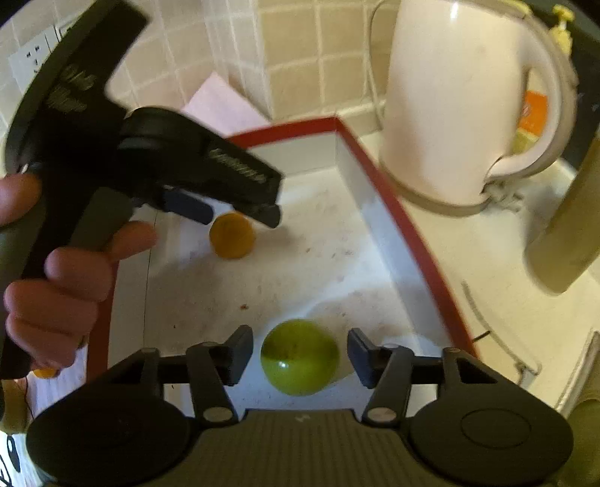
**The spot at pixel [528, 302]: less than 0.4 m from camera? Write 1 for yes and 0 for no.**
1

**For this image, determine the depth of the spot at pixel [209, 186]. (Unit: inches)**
Somewhere near 4.8 in.

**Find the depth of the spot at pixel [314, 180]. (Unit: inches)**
Around 11.3 in.

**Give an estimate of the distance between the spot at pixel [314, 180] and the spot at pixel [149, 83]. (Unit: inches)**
12.9 in

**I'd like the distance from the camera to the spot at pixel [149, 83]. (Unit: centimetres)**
The spot at pixel [149, 83] sits about 32.9 cm away.

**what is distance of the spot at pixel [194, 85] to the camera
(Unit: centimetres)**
I'd estimate 37.8 cm.

